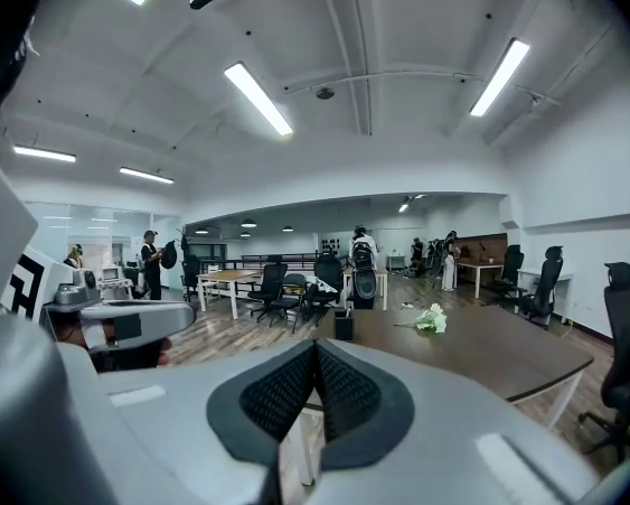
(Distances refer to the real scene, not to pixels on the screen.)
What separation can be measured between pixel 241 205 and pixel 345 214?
10.625 ft

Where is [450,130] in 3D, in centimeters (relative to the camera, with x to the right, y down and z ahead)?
(263.0, -241.3, 236.4)

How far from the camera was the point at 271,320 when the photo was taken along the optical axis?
2.694 metres

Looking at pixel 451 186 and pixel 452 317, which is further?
pixel 451 186

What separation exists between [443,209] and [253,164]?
606.0 centimetres

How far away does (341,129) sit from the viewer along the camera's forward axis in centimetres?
314.5

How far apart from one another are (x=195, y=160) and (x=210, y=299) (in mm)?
3850

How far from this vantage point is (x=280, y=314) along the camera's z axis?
3104 millimetres

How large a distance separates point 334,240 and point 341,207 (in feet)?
3.766

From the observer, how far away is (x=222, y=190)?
4.234 m

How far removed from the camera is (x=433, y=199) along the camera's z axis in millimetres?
4977

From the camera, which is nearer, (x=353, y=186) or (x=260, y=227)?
(x=353, y=186)

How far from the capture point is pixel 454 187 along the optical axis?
258.5 cm

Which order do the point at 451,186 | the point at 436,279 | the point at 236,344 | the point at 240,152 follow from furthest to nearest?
1. the point at 436,279
2. the point at 240,152
3. the point at 451,186
4. the point at 236,344

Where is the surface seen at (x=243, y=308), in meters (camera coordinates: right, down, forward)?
(-1.585, 1.230, 3.472)

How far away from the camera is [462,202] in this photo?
4.101 m

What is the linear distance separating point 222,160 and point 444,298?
6.768 meters

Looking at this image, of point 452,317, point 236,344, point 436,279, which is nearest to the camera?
point 452,317

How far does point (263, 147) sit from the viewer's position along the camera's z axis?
3.728m

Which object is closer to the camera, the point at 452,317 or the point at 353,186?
the point at 452,317

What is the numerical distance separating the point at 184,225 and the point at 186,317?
20.710 ft

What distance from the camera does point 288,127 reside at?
210.2 cm

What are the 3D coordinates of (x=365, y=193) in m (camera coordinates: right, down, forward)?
(0.972, -1.155, 3.121)
